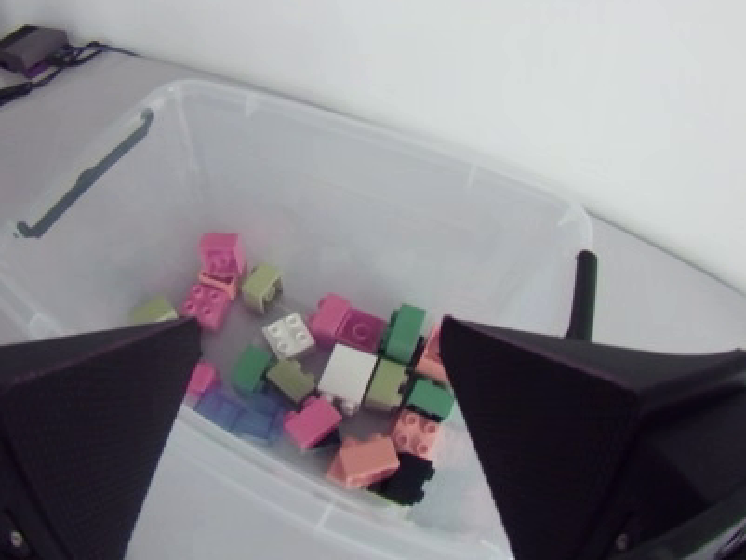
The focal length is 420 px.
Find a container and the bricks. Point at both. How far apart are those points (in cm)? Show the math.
Container: at (304, 116), depth: about 24.7 cm
Bricks: at (326, 378), depth: about 28.1 cm
Gap in the image plane: about 17.3 cm
Depth gap = 28.1 - 24.7 = 3.4 cm
Straight-line distance = sqrt(gap in the image plane^2 + depth gap^2) = sqrt(17.3^2 + 3.4^2) = 17.6 cm
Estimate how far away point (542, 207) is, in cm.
20.6
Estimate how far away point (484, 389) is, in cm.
8.2
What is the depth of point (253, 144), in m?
0.27
